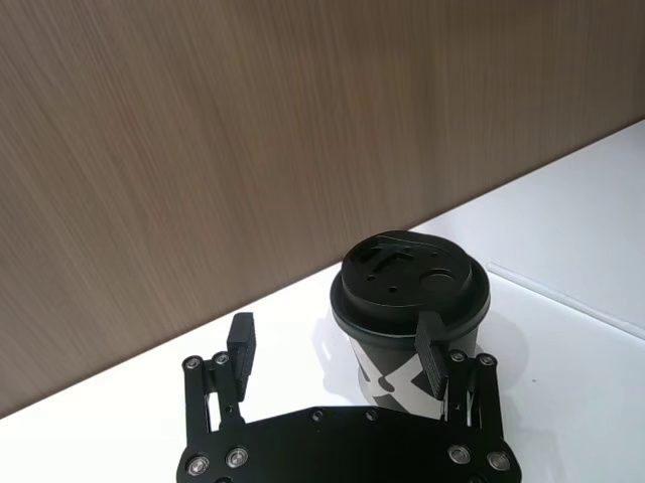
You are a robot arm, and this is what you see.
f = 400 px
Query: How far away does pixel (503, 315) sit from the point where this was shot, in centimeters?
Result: I'd estimate 32.2 cm.
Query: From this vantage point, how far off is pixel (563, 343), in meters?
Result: The camera is 0.284 m from pixel (563, 343).
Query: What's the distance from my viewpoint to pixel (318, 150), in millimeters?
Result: Somewhere near 374 mm.
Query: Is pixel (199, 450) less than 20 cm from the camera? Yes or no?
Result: Yes.
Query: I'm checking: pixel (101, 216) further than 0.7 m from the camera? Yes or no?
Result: No.
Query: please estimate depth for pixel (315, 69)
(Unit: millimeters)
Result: Pixel (315, 69) sits about 344 mm away.
